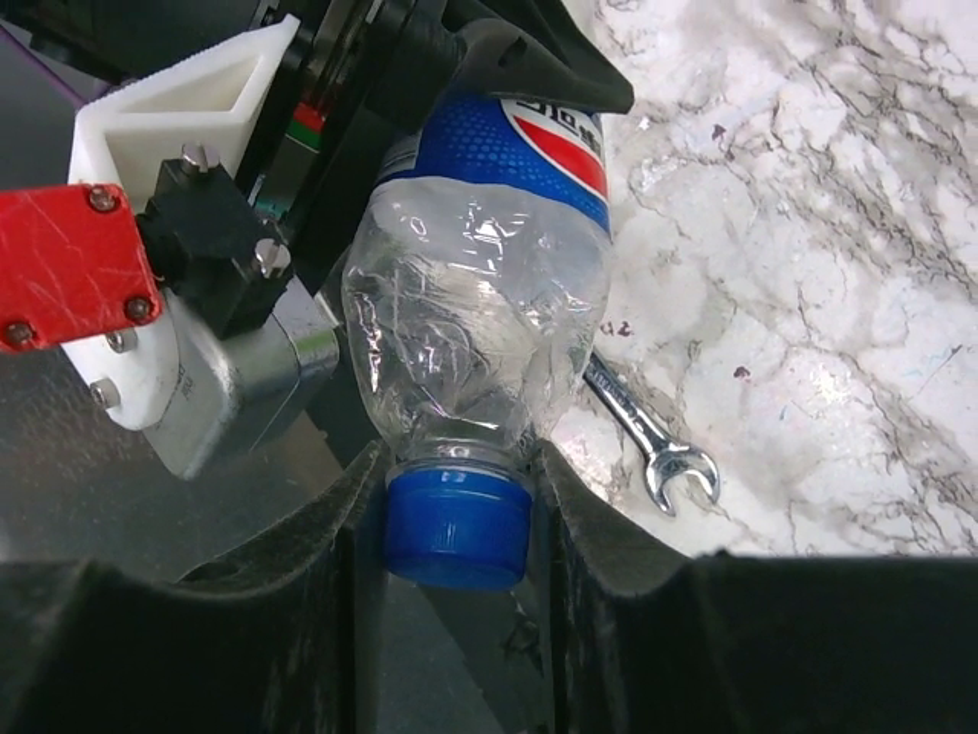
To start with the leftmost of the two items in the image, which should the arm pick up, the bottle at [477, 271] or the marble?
The bottle.

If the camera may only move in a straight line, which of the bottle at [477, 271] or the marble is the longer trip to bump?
The marble.

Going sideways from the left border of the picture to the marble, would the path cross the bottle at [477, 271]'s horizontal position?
Yes.

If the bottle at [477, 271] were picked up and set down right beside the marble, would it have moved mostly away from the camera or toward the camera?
Away from the camera.

